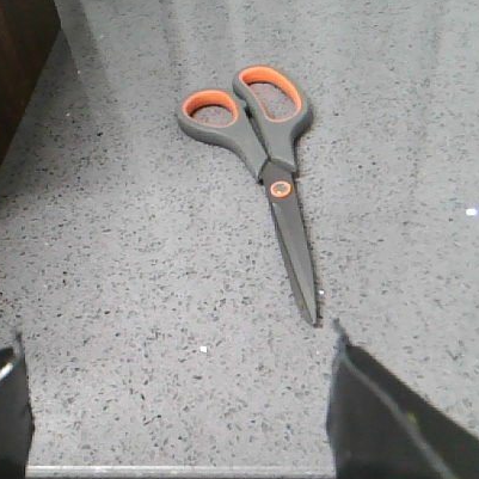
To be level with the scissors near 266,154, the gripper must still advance 225 millimetres.
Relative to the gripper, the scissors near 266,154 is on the right.
